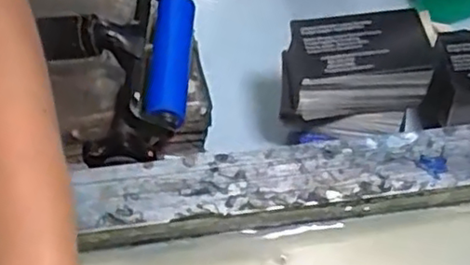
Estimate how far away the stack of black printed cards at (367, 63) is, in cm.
45.1
